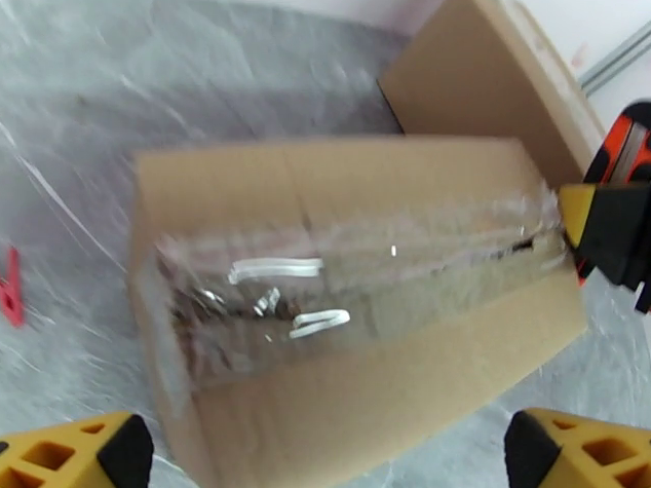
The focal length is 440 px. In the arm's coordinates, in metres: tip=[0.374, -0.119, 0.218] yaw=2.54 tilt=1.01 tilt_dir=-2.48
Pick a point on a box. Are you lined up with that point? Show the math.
Box: at (480, 72)
Spot straight below the gripper: (273, 433)
Offset right in the image ≈ 0.193 m
Offset up in the image ≈ 0.293 m
Image right, in the arm's axes = (cos(yaw), sin(yaw)) = (cos(2.54), sin(2.54)) = (-0.824, 0.566)
Image up, in the arm's axes = (-sin(yaw), cos(yaw)) = (-0.566, -0.824)
Move = offset right · image right + offset up · image up = 0.193 · (-0.824, 0.566) + 0.293 · (-0.566, -0.824) = (-0.325, -0.132) m
New position = tip + move = (0.374, -0.119) + (-0.325, -0.132) = (0.049, -0.251) m
Distance to move = √((-0.325)² + (-0.132)²) = 0.351 m
Lined up (within 0.02 m)? 0.351 ≥ 0.02, so no
